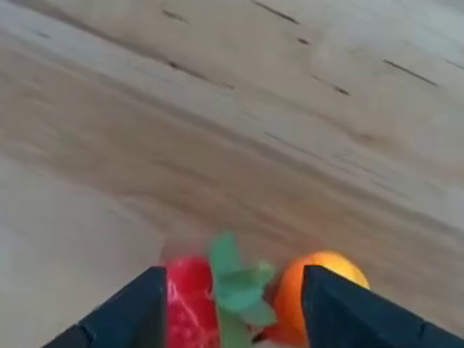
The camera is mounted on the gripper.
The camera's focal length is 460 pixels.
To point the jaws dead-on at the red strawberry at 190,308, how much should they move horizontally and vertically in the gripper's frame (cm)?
Left by 1.3 cm and down by 1.9 cm
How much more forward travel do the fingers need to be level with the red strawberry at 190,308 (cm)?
1.7 cm
